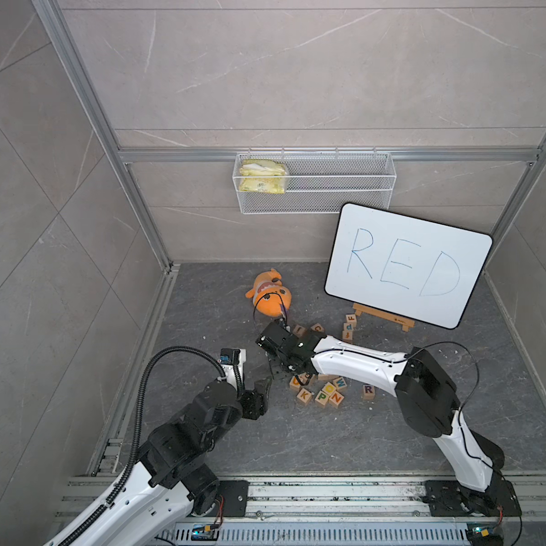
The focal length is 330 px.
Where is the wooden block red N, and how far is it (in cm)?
(336, 398), 87.5 cm
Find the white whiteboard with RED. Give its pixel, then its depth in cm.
(381, 260), 97.3 cm
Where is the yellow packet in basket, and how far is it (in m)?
(266, 177), 0.894 m
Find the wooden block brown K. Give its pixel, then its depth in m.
(304, 395), 0.881 m
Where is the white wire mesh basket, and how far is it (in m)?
(282, 181), 0.894 m
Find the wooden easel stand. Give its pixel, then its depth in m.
(406, 323), 1.010 m
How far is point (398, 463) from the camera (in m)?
0.80
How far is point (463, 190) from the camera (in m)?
1.05
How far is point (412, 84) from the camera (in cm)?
81.2
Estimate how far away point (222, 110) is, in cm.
86.2
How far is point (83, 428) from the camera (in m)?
0.79
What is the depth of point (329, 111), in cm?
86.1
